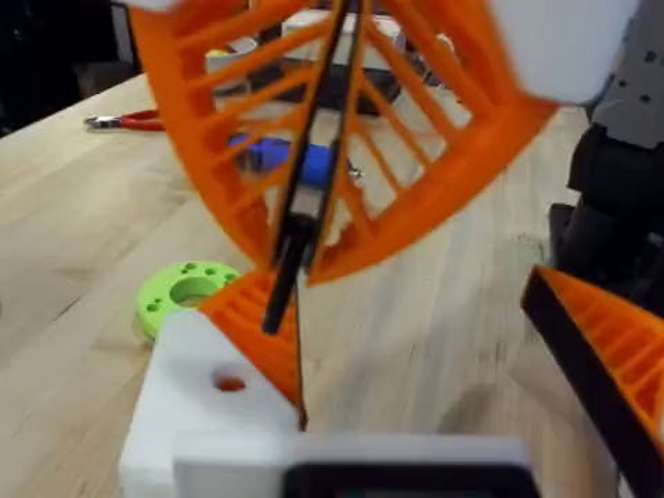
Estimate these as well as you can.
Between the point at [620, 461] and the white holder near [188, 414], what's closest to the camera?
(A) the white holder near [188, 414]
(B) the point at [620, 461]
A
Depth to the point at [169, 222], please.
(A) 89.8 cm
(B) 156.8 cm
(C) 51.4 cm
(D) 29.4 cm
C
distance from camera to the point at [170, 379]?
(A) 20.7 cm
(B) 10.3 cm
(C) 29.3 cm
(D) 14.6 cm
B
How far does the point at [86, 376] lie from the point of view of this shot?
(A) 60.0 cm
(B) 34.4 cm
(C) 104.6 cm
B
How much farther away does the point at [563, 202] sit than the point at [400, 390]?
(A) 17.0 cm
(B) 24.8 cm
B
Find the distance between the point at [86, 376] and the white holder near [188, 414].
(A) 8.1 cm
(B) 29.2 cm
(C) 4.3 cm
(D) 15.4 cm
B
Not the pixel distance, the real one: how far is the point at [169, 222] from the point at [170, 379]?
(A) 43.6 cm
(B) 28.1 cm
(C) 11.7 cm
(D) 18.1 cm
A
